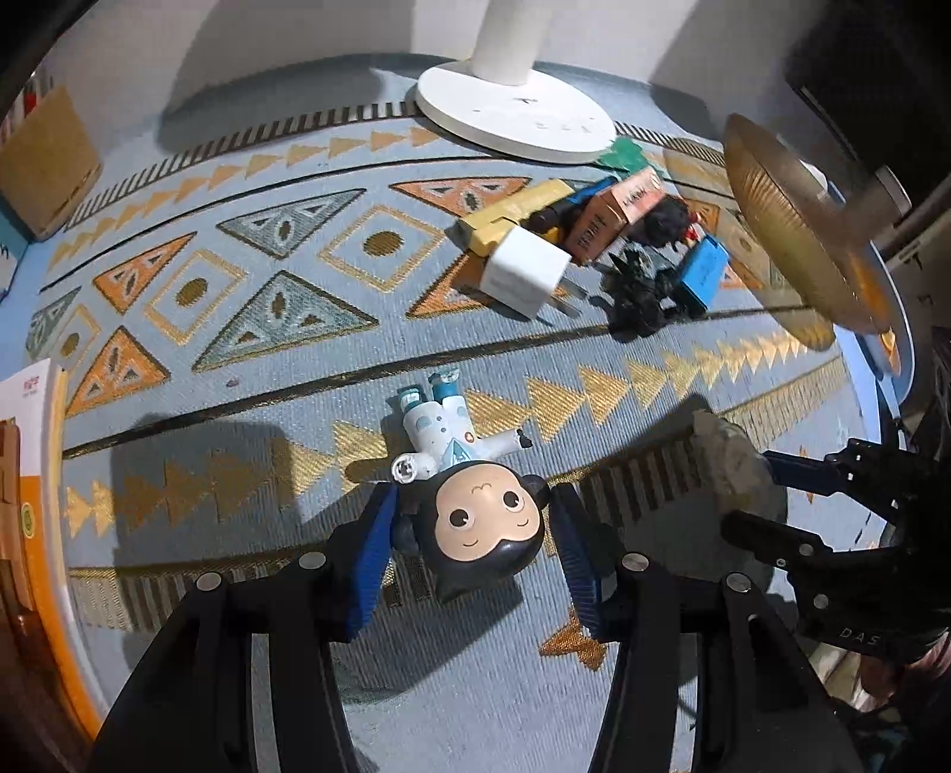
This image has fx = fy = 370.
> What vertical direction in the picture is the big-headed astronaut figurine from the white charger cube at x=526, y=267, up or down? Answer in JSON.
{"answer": "down"}
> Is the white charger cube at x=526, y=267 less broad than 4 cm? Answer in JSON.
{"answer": true}
